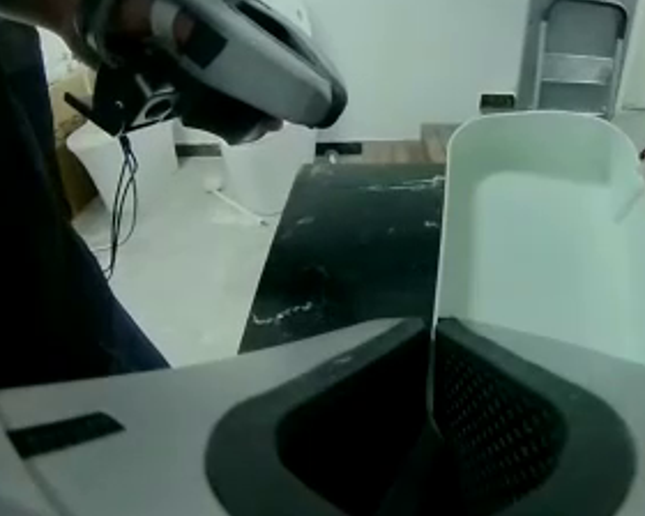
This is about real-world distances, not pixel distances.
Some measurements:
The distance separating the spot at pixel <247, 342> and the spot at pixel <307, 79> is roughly 0.129m.
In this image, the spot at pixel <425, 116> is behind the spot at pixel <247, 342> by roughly 1.610m.
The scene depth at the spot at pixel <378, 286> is 0.192m.
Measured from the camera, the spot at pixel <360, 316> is 0.179m away.
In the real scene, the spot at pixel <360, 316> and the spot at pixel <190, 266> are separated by 1.485m, point to point.
